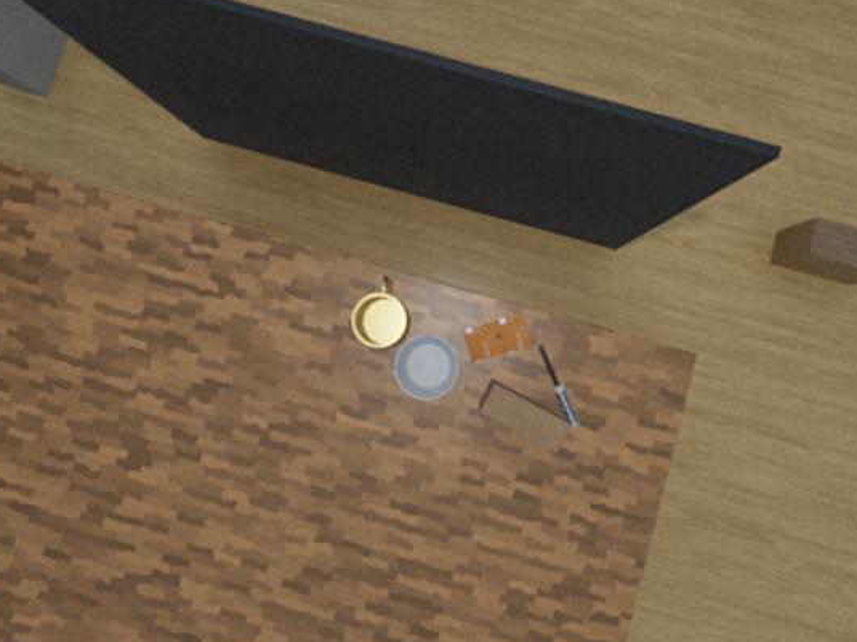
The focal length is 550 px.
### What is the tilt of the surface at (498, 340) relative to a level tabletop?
18°

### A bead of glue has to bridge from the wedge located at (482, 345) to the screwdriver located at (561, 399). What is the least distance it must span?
0.013 metres

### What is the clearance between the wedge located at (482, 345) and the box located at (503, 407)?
0.037 metres

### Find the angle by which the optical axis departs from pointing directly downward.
4°

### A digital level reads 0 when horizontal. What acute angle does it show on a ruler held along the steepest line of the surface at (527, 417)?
0°

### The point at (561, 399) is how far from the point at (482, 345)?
0.174 metres

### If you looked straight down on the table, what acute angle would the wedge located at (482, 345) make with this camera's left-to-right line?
16°

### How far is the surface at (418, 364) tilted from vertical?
90°

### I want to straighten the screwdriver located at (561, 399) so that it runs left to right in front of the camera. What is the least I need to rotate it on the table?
67°

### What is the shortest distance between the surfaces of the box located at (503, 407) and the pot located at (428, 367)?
0.058 metres

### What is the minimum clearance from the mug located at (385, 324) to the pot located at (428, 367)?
0.012 metres

